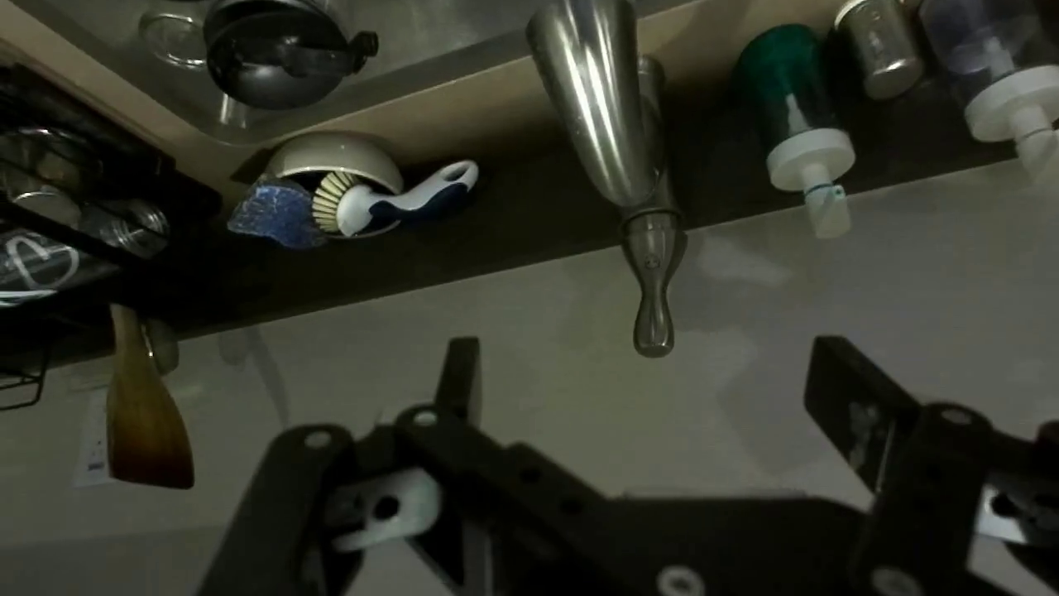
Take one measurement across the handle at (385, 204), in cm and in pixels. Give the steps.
True size ≈ 12.9 cm
Opposite edges: (337, 216), (474, 184)
Size in the image = √((474 - 337)² + (216 - 184)²) = 141 px
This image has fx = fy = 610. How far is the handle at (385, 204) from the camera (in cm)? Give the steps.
Depth = focal length × true size / size in the image = 610 × 12.9 / 141 = 55.8 cm
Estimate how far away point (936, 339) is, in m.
0.46
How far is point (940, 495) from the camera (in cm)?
8.7
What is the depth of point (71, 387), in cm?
77.2
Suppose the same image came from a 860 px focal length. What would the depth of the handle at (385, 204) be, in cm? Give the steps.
Depth = focal length × true size / size in the image = 860 × 12.9 / 141 = 78.7 cm
